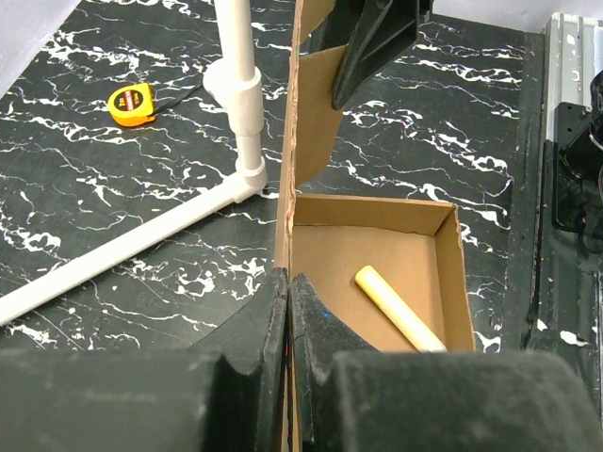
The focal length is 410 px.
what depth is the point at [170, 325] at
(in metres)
about 0.426 metres
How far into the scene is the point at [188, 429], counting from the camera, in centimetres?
about 3.1 centimetres
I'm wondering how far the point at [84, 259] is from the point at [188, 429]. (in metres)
about 0.460 metres
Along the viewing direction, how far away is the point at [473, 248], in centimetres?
about 47.4 centimetres
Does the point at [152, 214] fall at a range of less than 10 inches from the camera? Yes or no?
no
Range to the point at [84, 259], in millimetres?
about 431 millimetres
